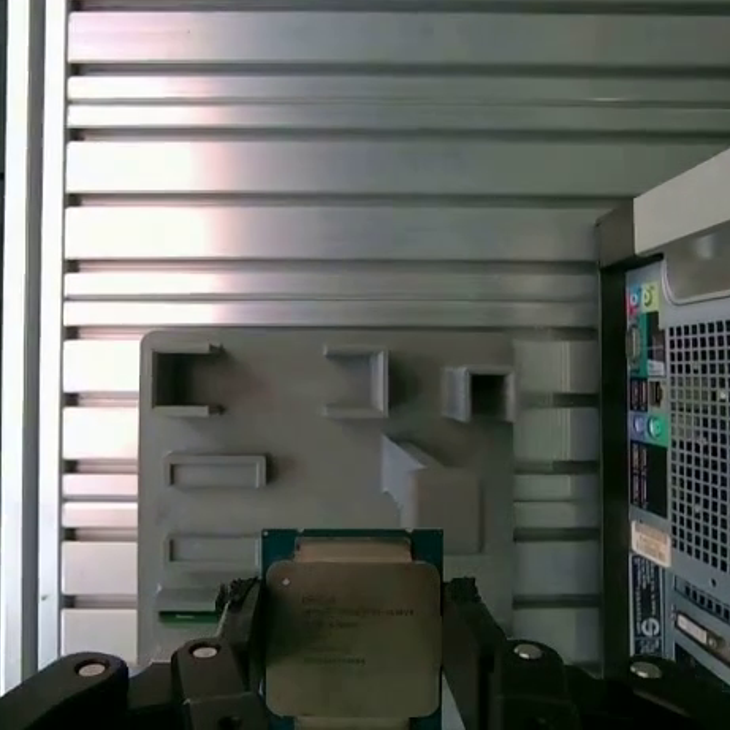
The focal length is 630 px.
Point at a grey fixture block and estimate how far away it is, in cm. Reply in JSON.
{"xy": [184, 469], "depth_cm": 35.4}
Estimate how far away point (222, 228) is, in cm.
37.5
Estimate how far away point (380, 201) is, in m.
0.379
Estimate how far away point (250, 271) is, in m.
0.375
